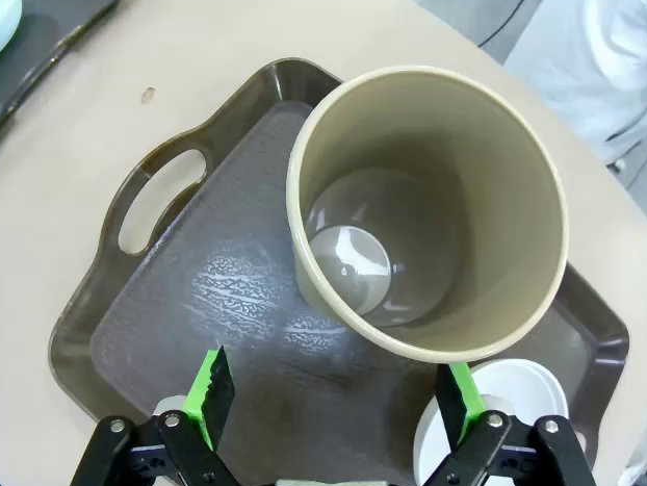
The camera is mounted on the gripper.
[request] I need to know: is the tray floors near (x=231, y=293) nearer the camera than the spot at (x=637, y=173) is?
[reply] yes
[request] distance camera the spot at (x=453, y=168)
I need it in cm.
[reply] Depth: 13.8 centimetres.
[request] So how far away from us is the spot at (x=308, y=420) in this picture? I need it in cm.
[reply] The camera is 23.2 centimetres from the spot at (x=308, y=420).
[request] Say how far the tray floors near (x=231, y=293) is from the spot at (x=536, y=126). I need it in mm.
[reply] 303 millimetres or so.
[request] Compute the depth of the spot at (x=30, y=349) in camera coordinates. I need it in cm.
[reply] About 21.8 centimetres.
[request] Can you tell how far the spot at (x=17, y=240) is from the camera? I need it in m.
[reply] That's 0.231 metres.
